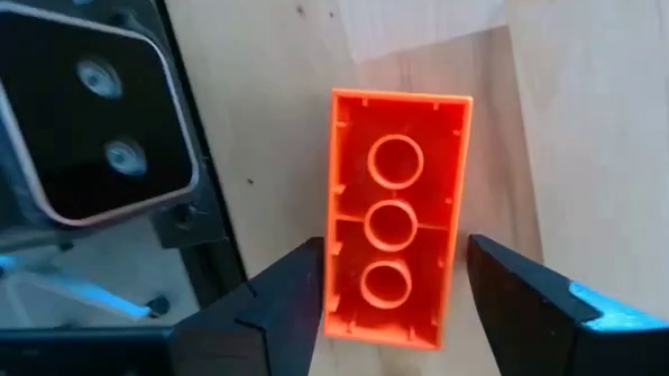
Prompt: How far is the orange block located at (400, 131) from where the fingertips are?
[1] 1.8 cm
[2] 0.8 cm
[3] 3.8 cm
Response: [3] 3.8 cm

